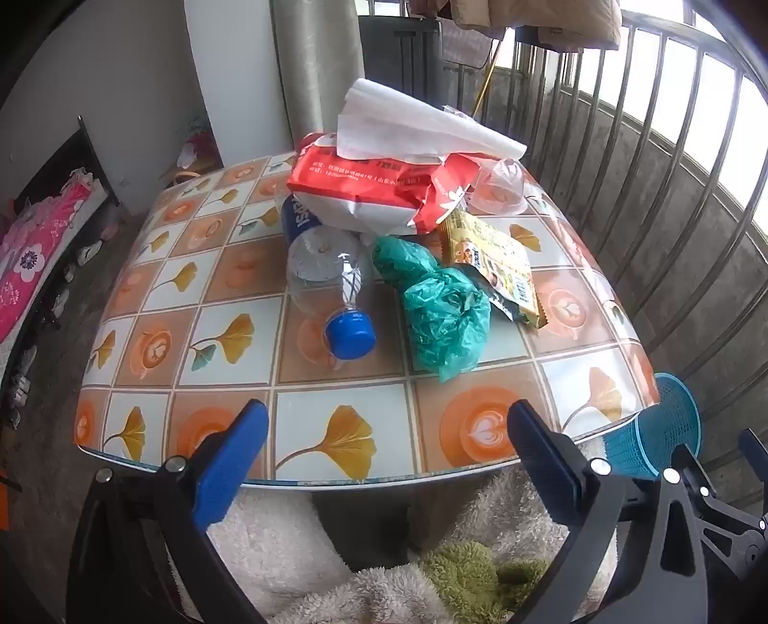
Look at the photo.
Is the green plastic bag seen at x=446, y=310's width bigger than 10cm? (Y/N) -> N
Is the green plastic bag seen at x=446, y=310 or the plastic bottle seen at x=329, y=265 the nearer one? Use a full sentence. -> Between the green plastic bag seen at x=446, y=310 and the plastic bottle seen at x=329, y=265, the lens is nearest to the green plastic bag.
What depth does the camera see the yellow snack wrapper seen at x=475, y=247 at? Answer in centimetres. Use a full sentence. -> Along the camera's viewing axis, the yellow snack wrapper seen at x=475, y=247 is 21.1cm out.
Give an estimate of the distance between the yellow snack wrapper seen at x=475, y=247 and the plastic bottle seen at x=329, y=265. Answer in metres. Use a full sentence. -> The yellow snack wrapper seen at x=475, y=247 and the plastic bottle seen at x=329, y=265 sit about 0.110m from each other.
